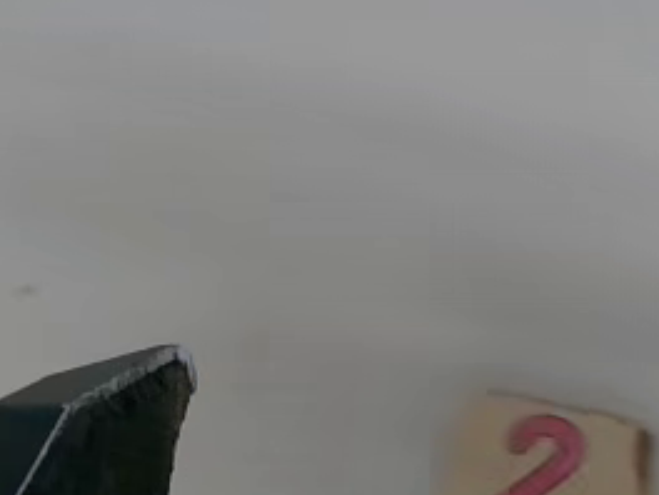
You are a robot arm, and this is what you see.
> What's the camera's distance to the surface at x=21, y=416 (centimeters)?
7.4 cm
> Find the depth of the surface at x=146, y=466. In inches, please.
3.5 in
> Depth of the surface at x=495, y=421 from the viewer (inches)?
6.7 in
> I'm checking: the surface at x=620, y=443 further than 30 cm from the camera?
no
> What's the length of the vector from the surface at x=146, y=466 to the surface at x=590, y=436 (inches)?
4.0 in
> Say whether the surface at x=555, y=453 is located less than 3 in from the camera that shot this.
no
